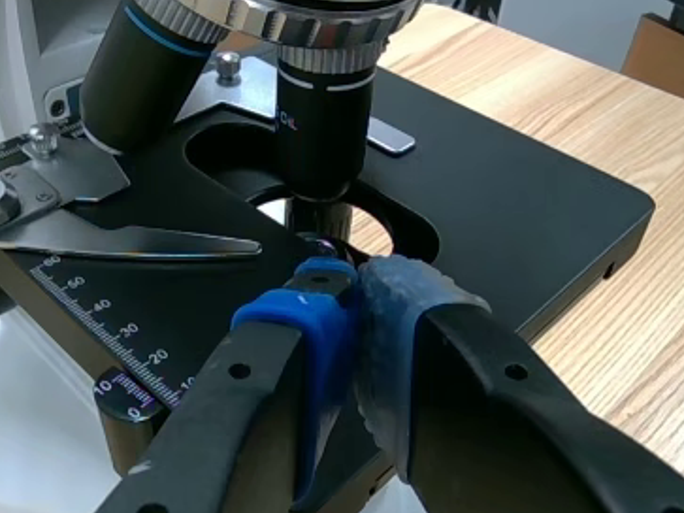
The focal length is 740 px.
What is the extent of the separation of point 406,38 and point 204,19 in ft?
1.923

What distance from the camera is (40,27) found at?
217 mm

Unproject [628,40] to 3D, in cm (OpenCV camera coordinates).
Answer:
(72.2, -54.5, 195.1)

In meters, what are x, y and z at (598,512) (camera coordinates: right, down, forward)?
(0.025, 0.025, 0.073)

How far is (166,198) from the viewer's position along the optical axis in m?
0.185

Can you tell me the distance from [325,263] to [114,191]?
74 millimetres

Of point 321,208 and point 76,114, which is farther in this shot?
point 76,114

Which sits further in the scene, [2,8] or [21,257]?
[2,8]

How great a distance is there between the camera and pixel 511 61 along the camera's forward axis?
687 millimetres

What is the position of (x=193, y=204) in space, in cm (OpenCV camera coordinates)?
(-3.7, -1.3, 18.4)

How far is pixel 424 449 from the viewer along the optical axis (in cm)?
11.3

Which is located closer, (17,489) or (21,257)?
(21,257)

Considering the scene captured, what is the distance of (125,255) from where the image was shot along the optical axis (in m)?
0.165

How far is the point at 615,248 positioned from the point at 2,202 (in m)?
0.148

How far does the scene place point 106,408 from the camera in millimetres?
136

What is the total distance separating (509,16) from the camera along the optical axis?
1.911m

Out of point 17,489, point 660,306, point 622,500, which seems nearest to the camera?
point 622,500

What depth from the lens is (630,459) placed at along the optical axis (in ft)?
0.260

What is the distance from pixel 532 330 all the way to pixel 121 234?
96mm

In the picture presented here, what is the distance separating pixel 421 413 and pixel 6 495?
0.702ft

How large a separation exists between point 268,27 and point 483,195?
8.1cm

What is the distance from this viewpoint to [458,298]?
0.117 meters

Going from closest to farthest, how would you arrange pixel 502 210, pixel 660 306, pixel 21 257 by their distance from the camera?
1. pixel 21 257
2. pixel 502 210
3. pixel 660 306
